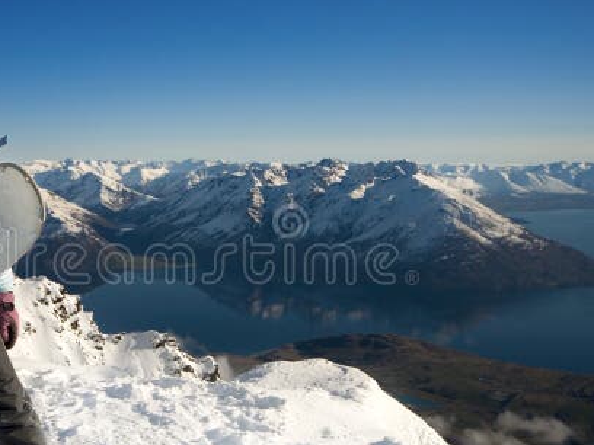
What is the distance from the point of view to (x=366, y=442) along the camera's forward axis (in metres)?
6.17

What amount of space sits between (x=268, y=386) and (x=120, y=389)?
8.59 ft

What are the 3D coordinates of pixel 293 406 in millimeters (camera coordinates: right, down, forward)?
(-80, 2342, 6884)

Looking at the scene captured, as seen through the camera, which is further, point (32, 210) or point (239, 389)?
point (239, 389)

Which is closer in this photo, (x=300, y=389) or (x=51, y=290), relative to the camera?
(x=300, y=389)

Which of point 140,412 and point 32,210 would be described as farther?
point 140,412

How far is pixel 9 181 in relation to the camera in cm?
368

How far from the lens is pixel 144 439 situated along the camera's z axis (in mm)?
5354

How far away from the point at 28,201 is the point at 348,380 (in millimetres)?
6957

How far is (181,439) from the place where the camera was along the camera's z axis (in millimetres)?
5450

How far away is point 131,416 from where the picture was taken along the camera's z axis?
19.4ft

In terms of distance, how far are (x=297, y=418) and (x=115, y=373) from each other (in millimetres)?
3286

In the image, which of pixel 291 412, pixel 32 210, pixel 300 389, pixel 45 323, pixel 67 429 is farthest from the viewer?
pixel 45 323

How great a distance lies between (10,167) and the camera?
3642 millimetres

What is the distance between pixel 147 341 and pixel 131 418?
145ft

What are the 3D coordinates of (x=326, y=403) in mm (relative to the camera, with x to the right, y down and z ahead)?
(358, 2448, 7391)

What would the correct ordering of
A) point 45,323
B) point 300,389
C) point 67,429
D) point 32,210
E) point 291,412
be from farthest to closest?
1. point 45,323
2. point 300,389
3. point 291,412
4. point 67,429
5. point 32,210

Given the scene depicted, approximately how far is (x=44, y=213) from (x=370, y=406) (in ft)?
18.8

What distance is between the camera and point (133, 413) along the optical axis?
601 cm

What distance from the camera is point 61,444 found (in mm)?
5083

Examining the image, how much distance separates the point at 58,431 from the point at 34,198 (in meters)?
2.96

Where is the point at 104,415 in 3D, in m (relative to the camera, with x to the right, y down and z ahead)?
(-2.23, 2.23, 5.88)

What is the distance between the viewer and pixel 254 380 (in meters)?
9.74
